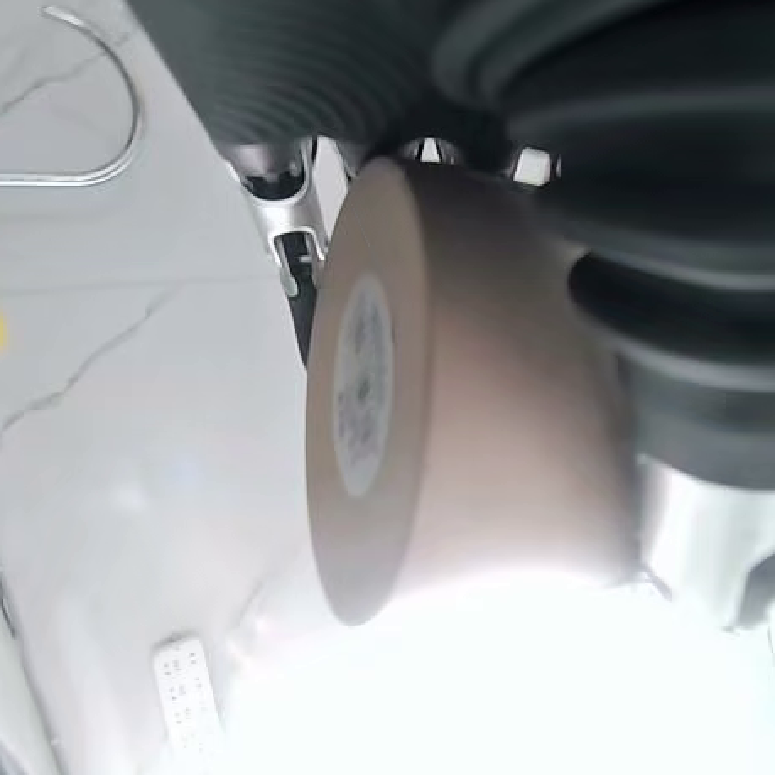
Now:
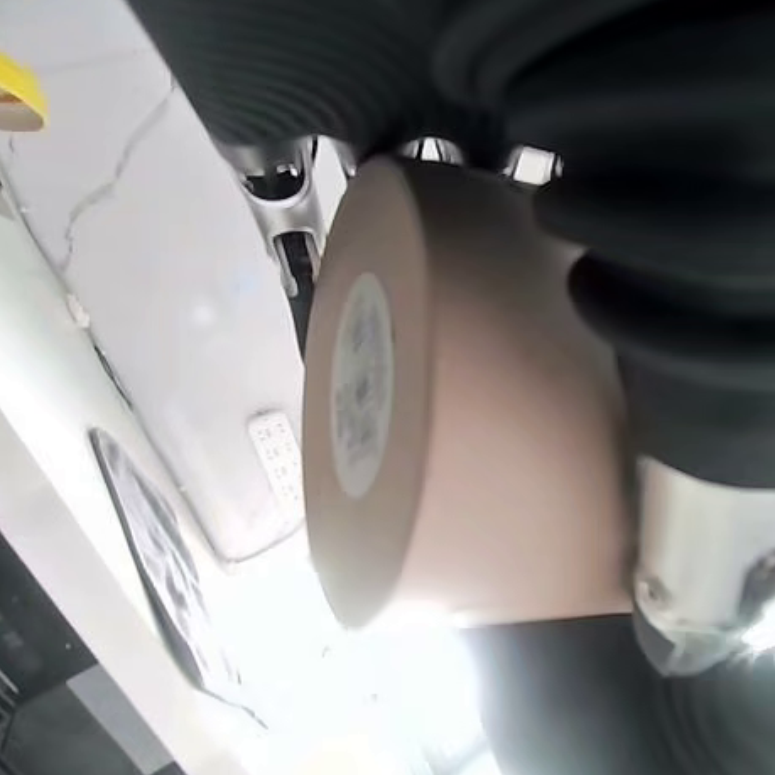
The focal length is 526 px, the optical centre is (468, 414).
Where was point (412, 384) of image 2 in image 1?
moved
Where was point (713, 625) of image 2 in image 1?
moved
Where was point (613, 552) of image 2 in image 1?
moved
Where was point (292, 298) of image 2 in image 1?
on the gripper
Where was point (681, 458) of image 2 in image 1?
on the gripper
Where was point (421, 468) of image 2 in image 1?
moved
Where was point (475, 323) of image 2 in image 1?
moved
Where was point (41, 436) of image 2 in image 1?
out of view
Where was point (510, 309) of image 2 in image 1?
moved
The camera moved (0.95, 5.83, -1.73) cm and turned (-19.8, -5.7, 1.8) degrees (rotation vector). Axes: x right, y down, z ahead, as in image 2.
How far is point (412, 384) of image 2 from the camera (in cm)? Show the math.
Match in image 1: it moved, so can't triangulate
Estimated depth ~ 7.4 cm
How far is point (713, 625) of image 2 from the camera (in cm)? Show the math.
Match in image 1: it moved, so can't triangulate
Estimated depth ~ 8.6 cm
